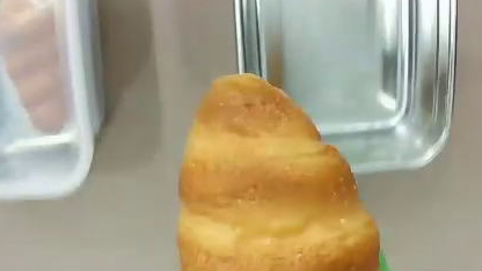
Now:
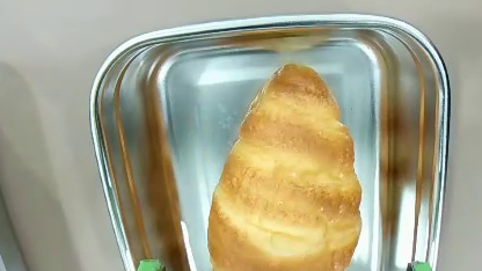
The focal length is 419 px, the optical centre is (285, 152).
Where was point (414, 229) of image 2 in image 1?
[436, 13]
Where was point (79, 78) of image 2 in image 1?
out of view
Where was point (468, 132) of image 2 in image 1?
out of view
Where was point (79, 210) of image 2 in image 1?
[168, 21]
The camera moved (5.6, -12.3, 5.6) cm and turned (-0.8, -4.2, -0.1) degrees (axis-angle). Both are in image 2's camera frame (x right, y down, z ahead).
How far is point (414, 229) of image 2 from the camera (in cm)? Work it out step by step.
Same point in image 1: (436, 13)
Lens distortion: too large to triangulate
Depth ≈ 17.5 cm
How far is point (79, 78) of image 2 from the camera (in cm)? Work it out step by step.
Same point in image 1: out of view, so can't triangulate
Depth ≈ 18.6 cm
